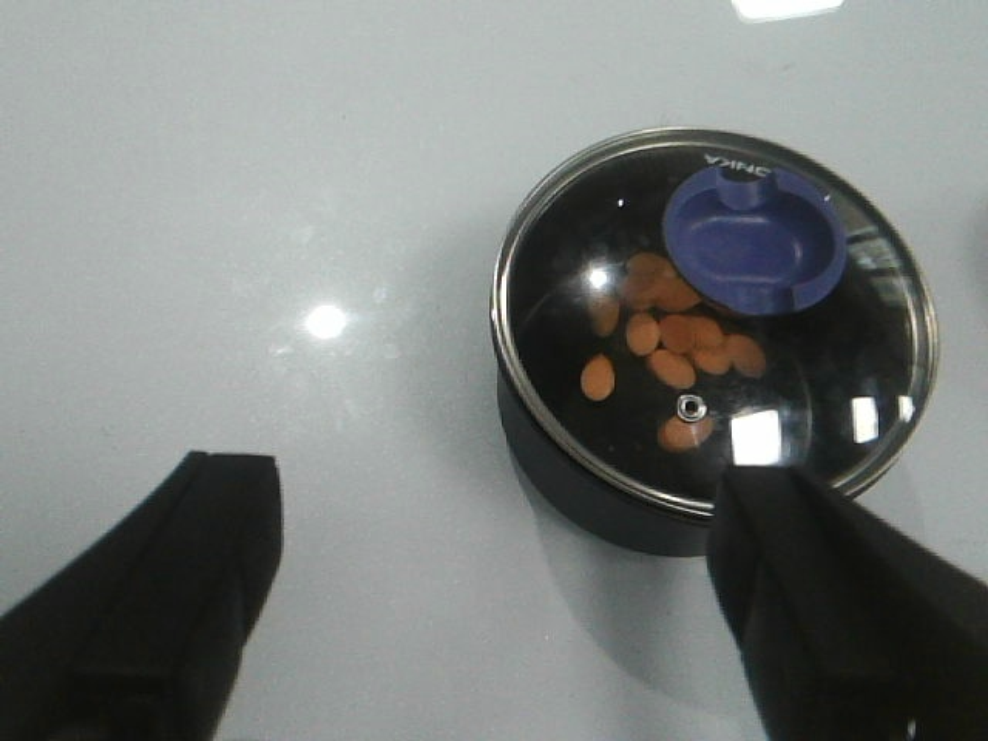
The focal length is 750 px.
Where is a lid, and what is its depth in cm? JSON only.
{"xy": [659, 386], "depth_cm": 38.0}
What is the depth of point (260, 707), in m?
0.317
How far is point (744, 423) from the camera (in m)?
0.369
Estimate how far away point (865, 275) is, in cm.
31.0
